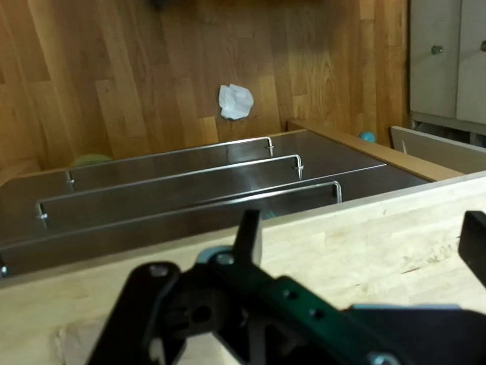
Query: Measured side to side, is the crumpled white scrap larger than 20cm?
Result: no
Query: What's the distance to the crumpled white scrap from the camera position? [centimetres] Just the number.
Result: 124
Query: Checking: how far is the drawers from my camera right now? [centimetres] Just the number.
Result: 50
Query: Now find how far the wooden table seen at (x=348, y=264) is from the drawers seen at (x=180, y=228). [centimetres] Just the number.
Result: 23
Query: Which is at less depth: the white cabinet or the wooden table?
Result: wooden table
